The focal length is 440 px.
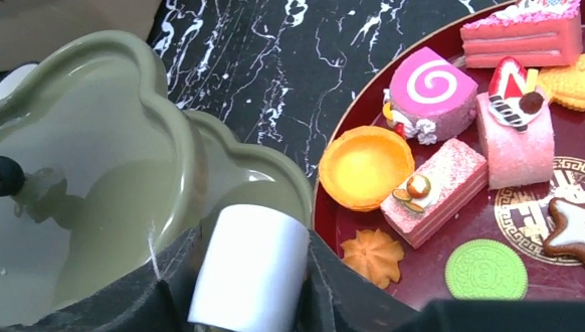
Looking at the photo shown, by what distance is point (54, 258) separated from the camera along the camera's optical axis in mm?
231

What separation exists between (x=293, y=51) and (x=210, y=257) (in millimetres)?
338

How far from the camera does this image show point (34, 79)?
31.1 centimetres

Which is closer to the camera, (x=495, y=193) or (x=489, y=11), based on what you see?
(x=495, y=193)

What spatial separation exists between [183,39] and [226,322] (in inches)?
17.89

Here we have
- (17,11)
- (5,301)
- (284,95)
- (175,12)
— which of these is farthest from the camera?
(175,12)

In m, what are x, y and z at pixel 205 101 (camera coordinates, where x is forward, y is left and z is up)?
(0.440, 0.088, 0.065)

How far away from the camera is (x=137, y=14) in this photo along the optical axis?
0.50 m

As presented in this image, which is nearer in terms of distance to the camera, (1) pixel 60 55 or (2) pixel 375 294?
(2) pixel 375 294

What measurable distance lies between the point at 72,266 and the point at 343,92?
25.0 centimetres

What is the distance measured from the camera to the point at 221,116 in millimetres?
422

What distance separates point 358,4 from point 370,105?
0.436 feet

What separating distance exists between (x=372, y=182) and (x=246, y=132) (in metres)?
0.15

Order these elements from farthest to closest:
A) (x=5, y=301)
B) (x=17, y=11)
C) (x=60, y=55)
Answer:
1. (x=17, y=11)
2. (x=60, y=55)
3. (x=5, y=301)

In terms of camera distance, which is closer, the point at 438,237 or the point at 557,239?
the point at 557,239

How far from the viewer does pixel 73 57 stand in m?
0.31

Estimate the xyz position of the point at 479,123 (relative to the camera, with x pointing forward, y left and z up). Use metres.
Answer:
(0.281, -0.118, 0.027)

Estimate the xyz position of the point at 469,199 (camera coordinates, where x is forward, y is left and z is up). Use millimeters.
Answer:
(285, -114, -22)

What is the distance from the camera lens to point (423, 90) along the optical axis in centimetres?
30.2

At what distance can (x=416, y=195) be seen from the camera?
258mm

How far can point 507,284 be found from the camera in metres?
0.25

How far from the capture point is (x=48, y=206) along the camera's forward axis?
0.25m

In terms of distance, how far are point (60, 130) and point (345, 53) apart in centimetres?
24.2
